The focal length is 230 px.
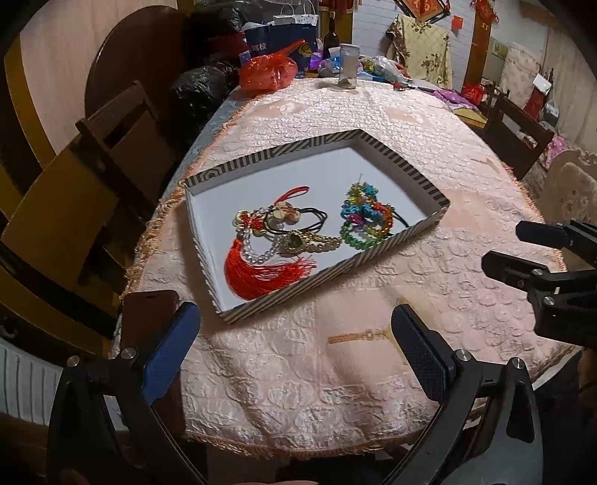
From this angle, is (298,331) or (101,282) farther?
(101,282)

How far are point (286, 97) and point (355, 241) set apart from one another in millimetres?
557

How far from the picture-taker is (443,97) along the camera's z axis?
177.0 cm

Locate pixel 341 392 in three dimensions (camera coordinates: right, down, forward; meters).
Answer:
(0.045, 0.142, 0.182)

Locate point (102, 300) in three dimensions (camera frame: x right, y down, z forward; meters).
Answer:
(-0.648, 0.192, 0.556)

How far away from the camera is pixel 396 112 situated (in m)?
0.557

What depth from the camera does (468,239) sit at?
0.281 m

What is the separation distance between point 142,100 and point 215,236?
0.805 m

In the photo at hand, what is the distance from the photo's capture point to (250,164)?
356 mm

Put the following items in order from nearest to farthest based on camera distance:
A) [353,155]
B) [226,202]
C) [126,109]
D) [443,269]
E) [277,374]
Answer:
[277,374] < [443,269] < [226,202] < [353,155] < [126,109]

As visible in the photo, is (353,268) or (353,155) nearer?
(353,268)

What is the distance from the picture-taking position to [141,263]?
274 mm

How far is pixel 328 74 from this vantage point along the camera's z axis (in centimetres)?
78.0

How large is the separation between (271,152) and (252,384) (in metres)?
0.333

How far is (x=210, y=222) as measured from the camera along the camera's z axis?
30.9 centimetres

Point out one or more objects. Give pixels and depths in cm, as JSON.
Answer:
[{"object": "table", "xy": [373, 111], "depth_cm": 54.7}]

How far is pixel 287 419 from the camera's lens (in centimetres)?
16.8

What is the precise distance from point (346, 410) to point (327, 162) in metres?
0.365
